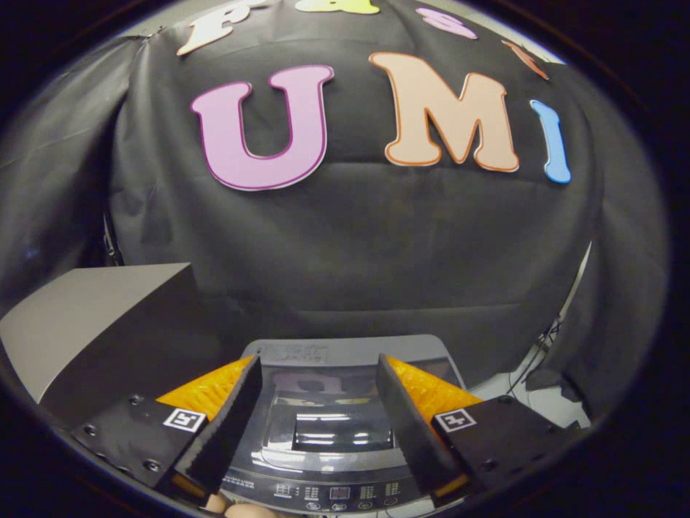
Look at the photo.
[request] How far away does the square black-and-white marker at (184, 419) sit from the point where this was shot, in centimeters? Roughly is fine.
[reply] about 5 cm
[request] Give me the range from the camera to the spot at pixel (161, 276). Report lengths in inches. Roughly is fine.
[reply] about 9 in
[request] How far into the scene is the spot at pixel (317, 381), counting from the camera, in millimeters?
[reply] about 321 mm
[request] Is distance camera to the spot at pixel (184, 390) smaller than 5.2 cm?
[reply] no
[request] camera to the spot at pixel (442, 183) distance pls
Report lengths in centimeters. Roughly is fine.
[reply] about 42 cm
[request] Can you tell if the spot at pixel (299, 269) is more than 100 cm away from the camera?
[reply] no
